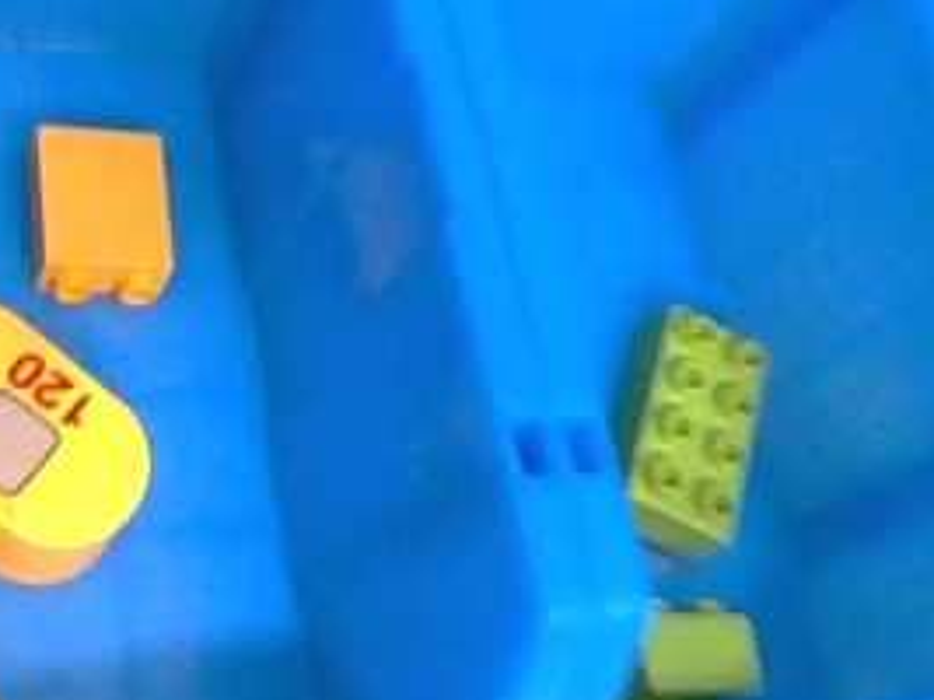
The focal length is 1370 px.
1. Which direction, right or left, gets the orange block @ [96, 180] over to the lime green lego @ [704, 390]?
Right.
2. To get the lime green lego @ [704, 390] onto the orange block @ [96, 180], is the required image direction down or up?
Up.
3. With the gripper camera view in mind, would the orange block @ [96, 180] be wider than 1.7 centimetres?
Yep.
